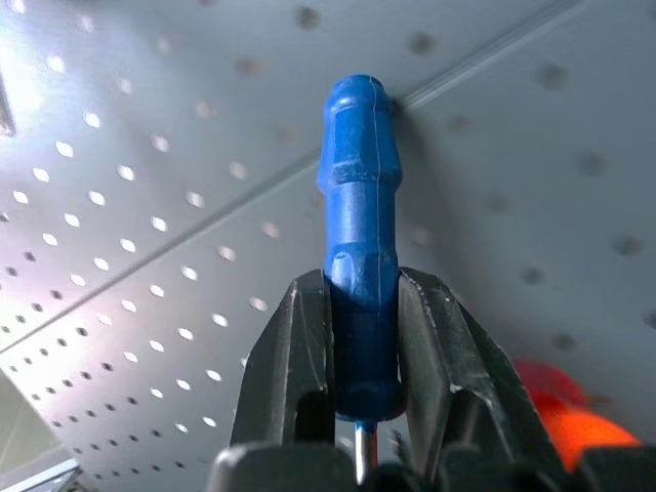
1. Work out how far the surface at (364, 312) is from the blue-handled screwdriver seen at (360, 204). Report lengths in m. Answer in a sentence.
The real-world distance between the surface at (364, 312) and the blue-handled screwdriver seen at (360, 204) is approximately 0.025 meters.
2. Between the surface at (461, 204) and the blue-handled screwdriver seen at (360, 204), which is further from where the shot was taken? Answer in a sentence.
Of the pair the blue-handled screwdriver seen at (360, 204) and the surface at (461, 204), the one farther out is the surface at (461, 204).
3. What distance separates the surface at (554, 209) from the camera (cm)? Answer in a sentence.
The surface at (554, 209) has a depth from the camera of 10.9 centimeters.
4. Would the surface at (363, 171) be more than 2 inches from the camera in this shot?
Yes.
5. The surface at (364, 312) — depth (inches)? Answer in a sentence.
The range from the camera to the surface at (364, 312) is 3.4 inches.
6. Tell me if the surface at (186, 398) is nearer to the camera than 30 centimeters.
Yes.
